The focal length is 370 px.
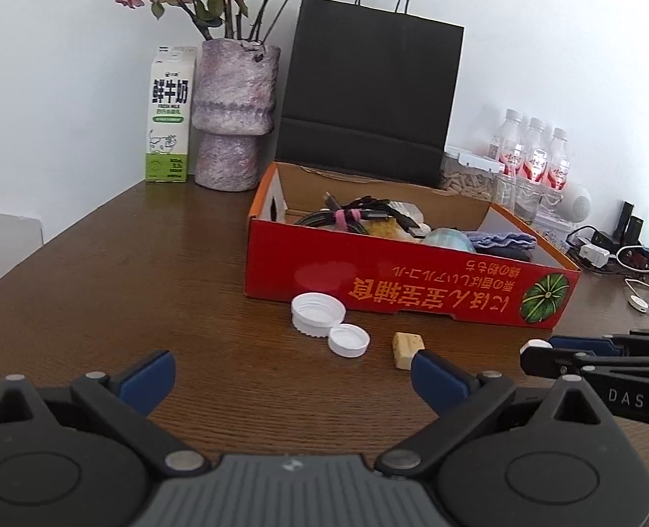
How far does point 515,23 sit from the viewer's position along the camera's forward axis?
52.7cm

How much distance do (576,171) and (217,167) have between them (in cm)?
72.7

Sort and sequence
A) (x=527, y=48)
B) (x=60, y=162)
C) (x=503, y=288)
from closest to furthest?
(x=503, y=288) → (x=527, y=48) → (x=60, y=162)

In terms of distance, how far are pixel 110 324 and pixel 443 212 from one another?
1.454 feet

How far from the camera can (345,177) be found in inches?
18.97

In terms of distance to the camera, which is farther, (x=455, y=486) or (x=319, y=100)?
(x=319, y=100)

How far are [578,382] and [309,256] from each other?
223 mm

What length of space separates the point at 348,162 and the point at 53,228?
0.69 meters

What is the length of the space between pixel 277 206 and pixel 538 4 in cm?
66.1

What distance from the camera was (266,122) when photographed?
1.741 feet

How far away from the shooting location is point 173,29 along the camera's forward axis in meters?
0.53

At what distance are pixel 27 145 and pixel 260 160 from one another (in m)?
0.57

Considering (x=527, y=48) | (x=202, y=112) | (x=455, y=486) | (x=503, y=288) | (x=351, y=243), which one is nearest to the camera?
(x=455, y=486)

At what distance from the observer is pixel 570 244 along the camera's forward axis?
64.4 centimetres

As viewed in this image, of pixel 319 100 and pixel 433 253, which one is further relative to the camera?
pixel 319 100

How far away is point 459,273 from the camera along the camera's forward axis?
0.977 ft

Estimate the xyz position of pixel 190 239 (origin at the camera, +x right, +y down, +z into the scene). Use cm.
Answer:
(-14.5, -2.6, 38.4)

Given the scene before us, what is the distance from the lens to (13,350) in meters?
0.18

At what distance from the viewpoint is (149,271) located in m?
0.31

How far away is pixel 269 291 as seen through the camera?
0.30 m

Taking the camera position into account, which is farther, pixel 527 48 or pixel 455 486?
pixel 527 48

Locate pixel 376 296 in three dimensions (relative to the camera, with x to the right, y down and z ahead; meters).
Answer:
(0.043, 0.027, 0.305)

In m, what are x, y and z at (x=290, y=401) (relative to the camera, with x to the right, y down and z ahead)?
(-0.020, 0.083, 0.211)
